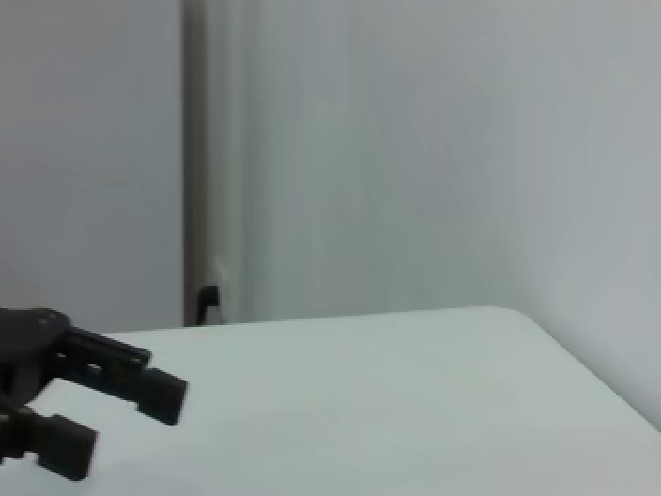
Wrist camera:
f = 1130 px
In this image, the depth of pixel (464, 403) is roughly 74 cm.
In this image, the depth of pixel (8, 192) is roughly 164 cm.
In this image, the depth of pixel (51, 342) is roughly 47 cm.
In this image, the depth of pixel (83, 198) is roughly 168 cm.
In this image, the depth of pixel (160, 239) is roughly 175 cm.
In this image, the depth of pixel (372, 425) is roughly 71 cm.
